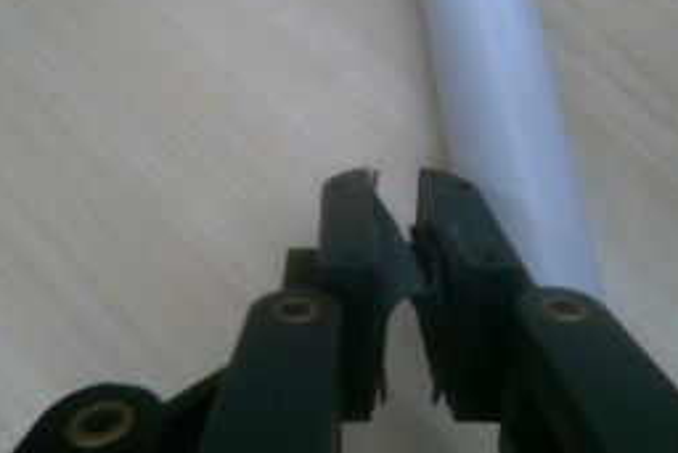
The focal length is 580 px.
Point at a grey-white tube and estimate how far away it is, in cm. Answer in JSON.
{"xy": [496, 83], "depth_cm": 12.3}
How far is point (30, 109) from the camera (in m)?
0.146
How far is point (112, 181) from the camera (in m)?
0.140
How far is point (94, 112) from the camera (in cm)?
14.5
